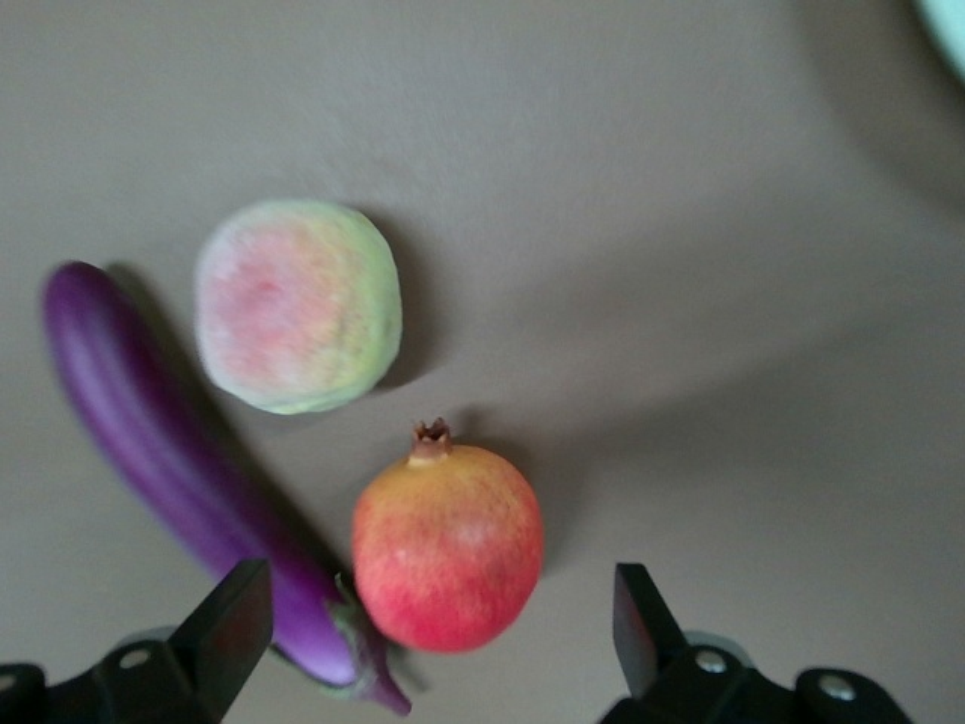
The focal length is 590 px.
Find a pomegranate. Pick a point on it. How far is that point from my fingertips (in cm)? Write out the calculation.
Where the fingertips would meet: at (447, 576), depth ≈ 16.4 cm
Pomegranate: at (447, 524), depth ≈ 19.8 cm
Ahead = object depth - fingertip depth = 19.8 - 16.4 = 3.4 cm
Right of the fingertips ≈ -0.3 cm
Down from the fingertips ≈ -0.5 cm
Total distance = √(ahead² + right² + down²) = √(3.4² + (-0.3)² + (-0.5)²) = 3.4 cm
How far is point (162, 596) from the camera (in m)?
0.298
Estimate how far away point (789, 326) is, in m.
0.234
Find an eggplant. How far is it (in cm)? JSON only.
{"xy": [145, 426], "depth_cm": 23.8}
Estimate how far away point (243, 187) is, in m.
0.246
